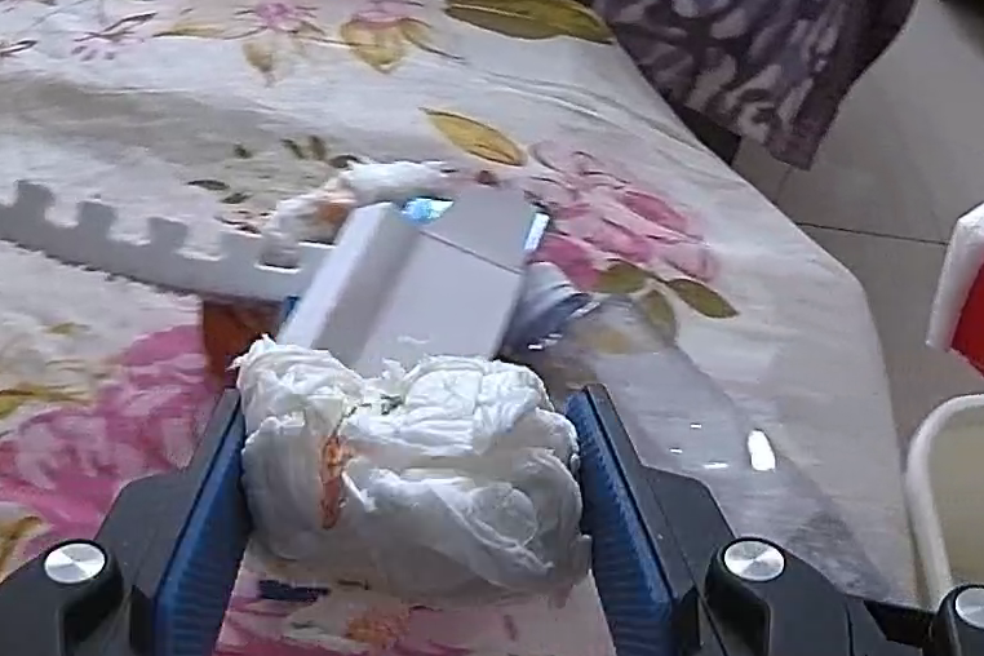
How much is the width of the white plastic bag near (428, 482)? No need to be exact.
Approximately 0.04 m.
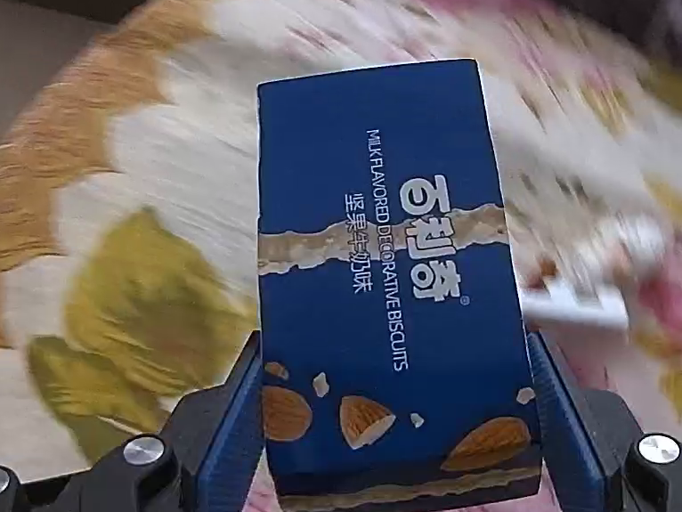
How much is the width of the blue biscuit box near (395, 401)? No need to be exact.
Approximately 0.05 m.
